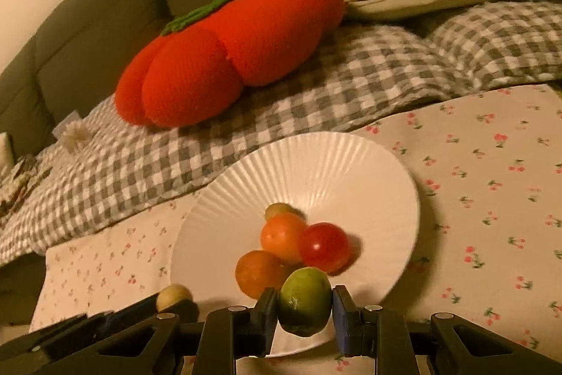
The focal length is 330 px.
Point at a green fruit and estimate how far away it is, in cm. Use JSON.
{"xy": [305, 303], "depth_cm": 12.5}
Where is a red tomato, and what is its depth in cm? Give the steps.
Pixel: (324, 244)
Endpoints: (299, 237), (351, 256)
Size in the image = sqrt((351 - 299)^2 + (256 - 237)^2) = 55 px
Physical size: about 3.8 cm
Depth = focal length * physical size / size in the image = 330 * 3.8 / 55 = 22.8 cm
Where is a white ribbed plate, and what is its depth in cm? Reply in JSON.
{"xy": [343, 179], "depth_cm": 28.0}
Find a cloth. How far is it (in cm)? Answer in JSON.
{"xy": [537, 240], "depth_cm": 19.7}
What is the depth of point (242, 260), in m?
0.237
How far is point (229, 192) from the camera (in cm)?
31.3
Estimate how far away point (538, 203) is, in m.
0.212
